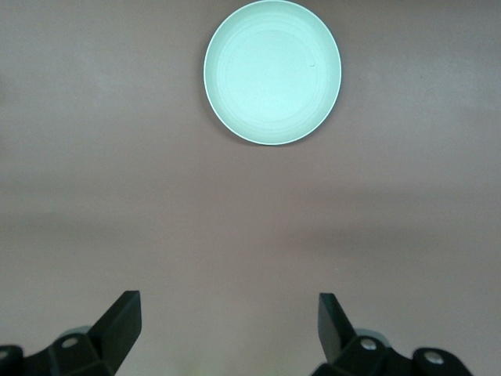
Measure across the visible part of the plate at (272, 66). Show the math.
Physical span ~ 22.4 cm
Opposite edges: (203, 72), (340, 72)
Apparent span = 340 - 203 = 137 px
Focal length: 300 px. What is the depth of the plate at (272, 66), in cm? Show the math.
Depth = focal length * physical span / apparent span = 300 * 22.4 / 137 = 49.1 cm
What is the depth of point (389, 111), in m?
0.536
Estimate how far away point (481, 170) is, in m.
0.564
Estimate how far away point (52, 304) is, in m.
0.600
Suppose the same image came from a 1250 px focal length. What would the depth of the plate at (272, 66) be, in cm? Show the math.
Depth = focal length * physical span / apparent span = 1250 * 22.4 / 137 = 204.4 cm
